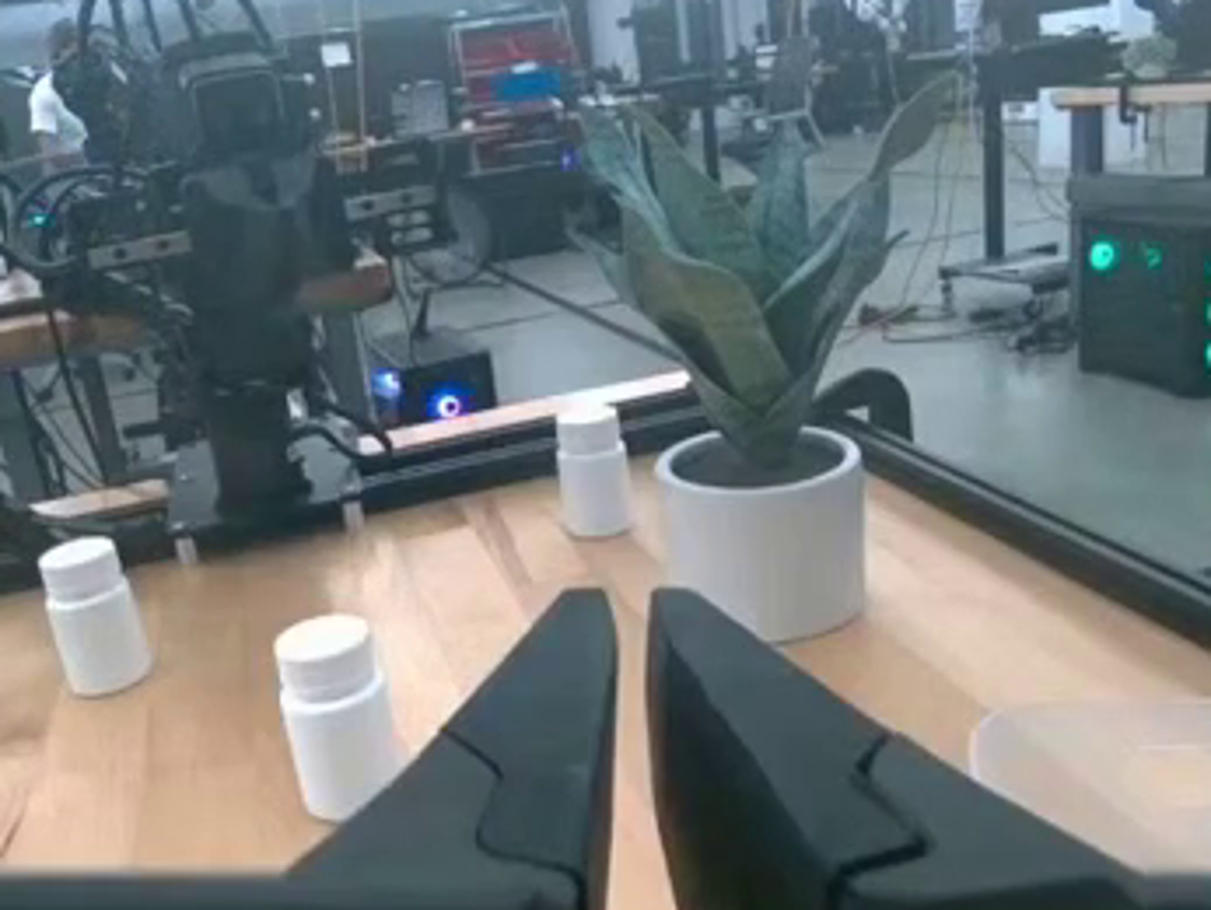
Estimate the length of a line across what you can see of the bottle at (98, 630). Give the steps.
Actual span ≈ 7.7 cm
Edge pixels: (71, 540), (116, 691)
Span in pixels = √((116 − 71)² + (691 − 540)²) = 158 px
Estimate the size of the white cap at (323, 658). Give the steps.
Actual span ≈ 3.5 cm
Edge pixels: (277, 668), (373, 649)
Span in pixels = √((373 − 277)² + (668 − 649)²) = 98 px
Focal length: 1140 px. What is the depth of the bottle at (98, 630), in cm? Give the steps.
Depth = focal length × actual span ÷ span in pixels = 1140 × 7.7 ÷ 158 = 55.6 cm
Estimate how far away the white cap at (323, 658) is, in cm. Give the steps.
Depth = focal length × actual span ÷ span in pixels = 1140 × 3.5 ÷ 98 = 40.7 cm
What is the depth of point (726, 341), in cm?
47.6
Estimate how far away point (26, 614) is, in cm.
66.5
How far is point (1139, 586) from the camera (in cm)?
49.2
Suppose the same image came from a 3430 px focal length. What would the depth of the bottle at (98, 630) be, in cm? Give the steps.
Depth = focal length × actual span ÷ span in pixels = 3430 × 7.7 ÷ 158 = 167.2 cm
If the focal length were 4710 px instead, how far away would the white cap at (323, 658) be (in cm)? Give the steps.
Depth = focal length × actual span ÷ span in pixels = 4710 × 3.5 ÷ 98 = 168.2 cm
